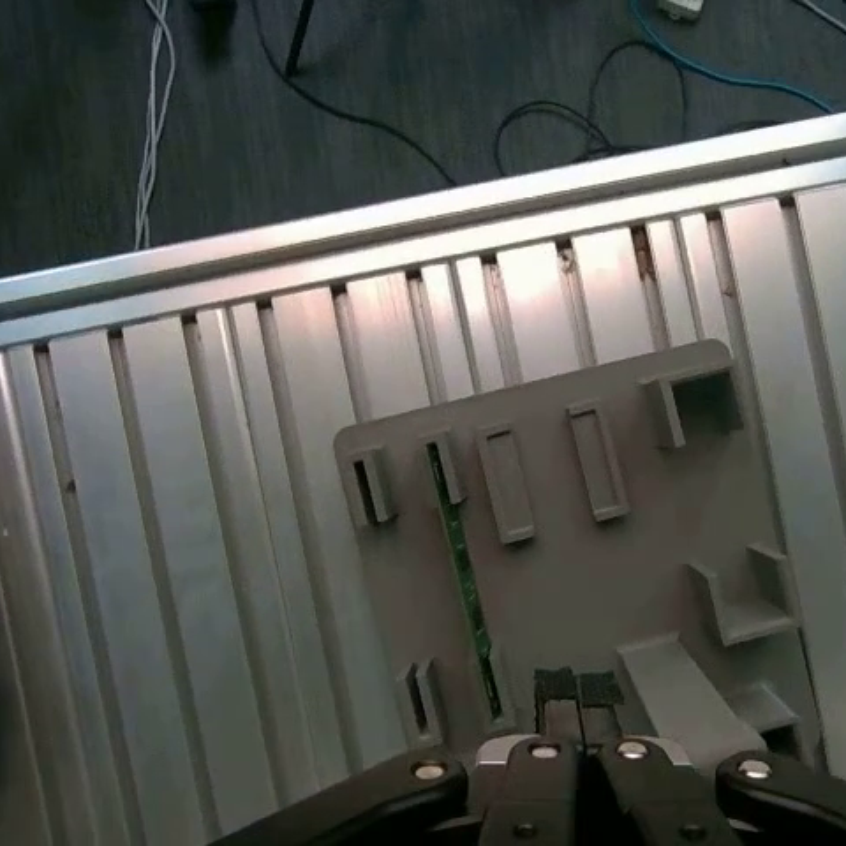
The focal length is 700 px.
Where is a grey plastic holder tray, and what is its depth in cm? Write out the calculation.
Position in the image: (608, 494)
Endpoints: (385, 639), (778, 544)
Size in pixels = sqrt((778 - 385)^2 + (639 - 544)^2) = 404 px
True size ≈ 20.5 cm
Distance = focal length * true size / size in pixels = 700 * 20.5 / 404 = 35.5 cm
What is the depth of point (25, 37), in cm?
121.8
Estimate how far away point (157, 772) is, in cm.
36.0
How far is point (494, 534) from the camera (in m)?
0.354
